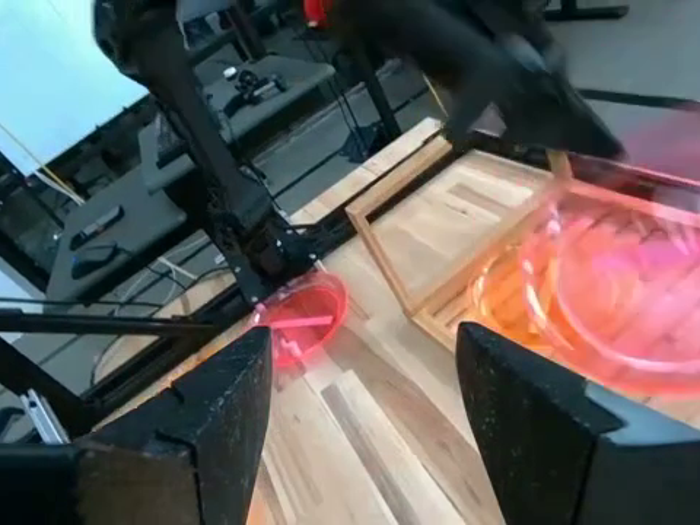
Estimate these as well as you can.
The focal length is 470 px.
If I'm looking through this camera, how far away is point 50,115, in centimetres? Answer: 274.3
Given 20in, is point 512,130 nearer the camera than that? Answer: Yes
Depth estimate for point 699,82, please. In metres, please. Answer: 2.032
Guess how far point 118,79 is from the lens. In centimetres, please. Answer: 281.1
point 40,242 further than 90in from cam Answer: Yes
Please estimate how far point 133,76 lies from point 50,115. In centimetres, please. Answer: 285.7
